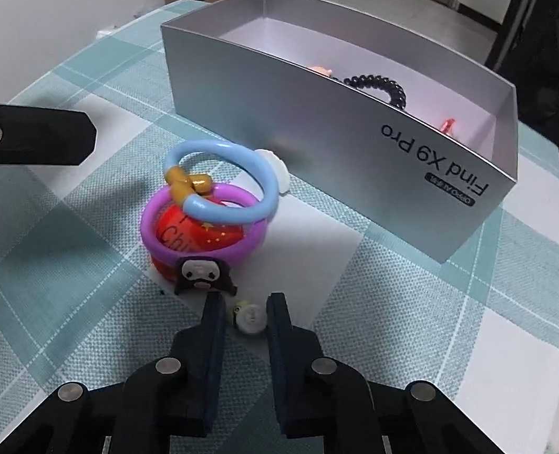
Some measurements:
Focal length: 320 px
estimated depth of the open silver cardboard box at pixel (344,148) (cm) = 13.6
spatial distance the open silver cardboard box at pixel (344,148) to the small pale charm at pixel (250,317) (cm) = 8.0
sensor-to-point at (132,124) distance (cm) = 18.5
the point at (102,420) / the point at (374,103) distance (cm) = 13.1
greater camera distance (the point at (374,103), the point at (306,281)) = point at (306,281)
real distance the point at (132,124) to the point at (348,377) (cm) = 18.8
